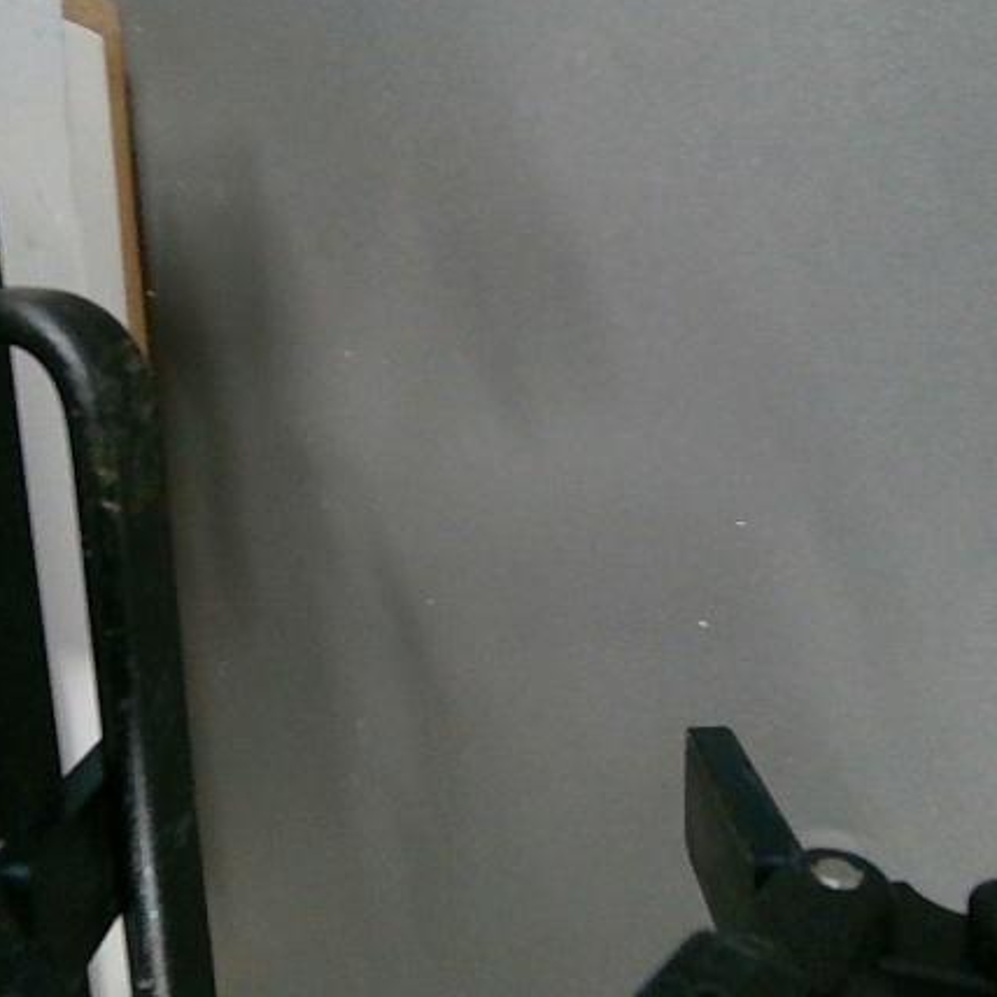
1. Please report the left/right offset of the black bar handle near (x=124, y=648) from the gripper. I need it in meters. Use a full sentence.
The TCP must translate sideways to align with the black bar handle near (x=124, y=648), by 0.037 meters to the left.
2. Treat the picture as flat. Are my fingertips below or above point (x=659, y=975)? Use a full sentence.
The fingertips appear above point (x=659, y=975) in the picture.
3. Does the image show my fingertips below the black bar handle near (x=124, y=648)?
Yes.
